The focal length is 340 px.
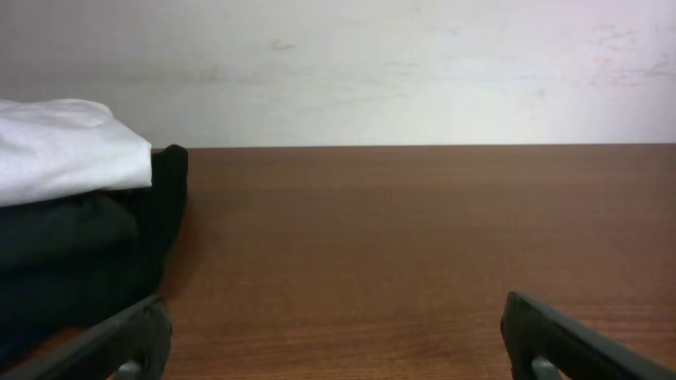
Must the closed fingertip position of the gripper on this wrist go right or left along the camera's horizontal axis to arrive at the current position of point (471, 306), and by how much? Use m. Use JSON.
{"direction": "right", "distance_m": 0.121}

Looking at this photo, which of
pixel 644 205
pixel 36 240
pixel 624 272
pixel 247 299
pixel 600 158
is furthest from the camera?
pixel 600 158

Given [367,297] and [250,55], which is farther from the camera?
[250,55]

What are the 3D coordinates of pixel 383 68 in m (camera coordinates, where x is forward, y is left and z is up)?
(0.562, -0.072, 0.202)

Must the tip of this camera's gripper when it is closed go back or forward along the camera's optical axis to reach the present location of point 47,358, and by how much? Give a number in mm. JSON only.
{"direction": "back", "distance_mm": 34}

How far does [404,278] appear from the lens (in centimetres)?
34.2

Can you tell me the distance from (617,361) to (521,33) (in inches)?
24.42

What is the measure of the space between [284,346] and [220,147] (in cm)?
42.4

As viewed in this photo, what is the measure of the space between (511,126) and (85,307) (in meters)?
0.66

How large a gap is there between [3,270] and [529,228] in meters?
0.50

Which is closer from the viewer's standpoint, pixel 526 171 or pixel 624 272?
pixel 624 272

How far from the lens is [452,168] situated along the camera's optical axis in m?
0.56

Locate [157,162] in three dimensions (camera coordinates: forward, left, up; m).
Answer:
(0.409, 0.219, 0.035)

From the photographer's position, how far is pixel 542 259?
1.214 feet

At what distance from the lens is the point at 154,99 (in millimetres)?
559

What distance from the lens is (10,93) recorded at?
1.763ft

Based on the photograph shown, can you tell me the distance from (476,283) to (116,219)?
1.086 feet

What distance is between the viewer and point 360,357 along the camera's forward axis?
267 millimetres

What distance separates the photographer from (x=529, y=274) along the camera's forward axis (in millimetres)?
349

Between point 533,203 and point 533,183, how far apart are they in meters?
0.07

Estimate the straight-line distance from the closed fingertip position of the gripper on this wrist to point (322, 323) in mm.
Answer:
214

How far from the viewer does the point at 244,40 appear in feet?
1.73

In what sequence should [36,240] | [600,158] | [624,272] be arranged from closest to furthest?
[36,240]
[624,272]
[600,158]

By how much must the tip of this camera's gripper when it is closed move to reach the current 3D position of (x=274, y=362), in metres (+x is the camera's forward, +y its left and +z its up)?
(0.166, 0.050, -0.098)

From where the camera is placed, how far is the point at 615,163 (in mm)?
584

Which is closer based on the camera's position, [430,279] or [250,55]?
[430,279]

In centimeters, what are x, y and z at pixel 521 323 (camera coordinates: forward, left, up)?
(8.6, -4.6, -3.4)
